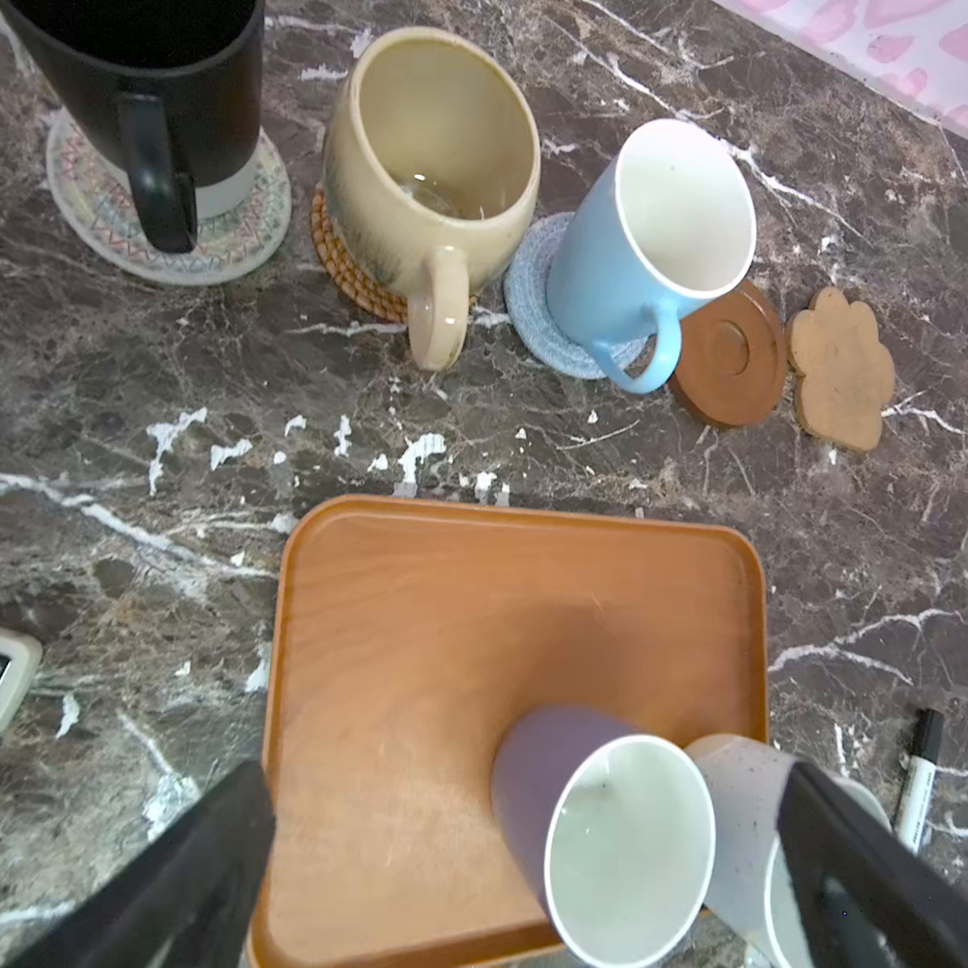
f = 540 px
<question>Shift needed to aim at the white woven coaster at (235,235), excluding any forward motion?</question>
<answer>14.4 cm left, 6.9 cm up</answer>
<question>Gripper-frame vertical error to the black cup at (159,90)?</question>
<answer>11.7 cm up</answer>
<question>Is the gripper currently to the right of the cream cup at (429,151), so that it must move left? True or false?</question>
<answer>true</answer>
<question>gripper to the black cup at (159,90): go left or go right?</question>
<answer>left</answer>
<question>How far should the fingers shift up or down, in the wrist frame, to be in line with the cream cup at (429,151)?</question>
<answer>10.6 cm up</answer>
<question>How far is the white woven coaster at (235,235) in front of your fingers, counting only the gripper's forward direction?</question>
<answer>around 24.6 cm</answer>
